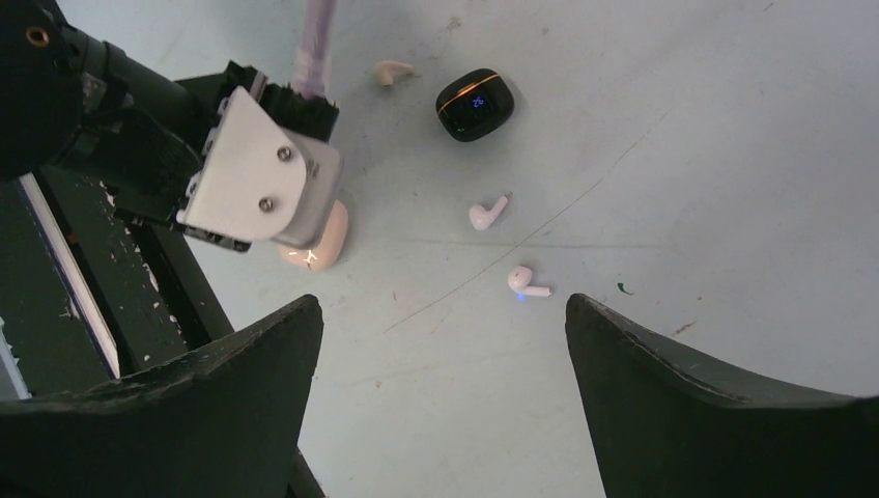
What's the remaining forward stroke to the whitish earbud at pixel 520,275 in centimeters?
Answer: 10.0 centimetres
The whitish earbud at pixel 520,275, left of the hand or right of it?
Answer: Right
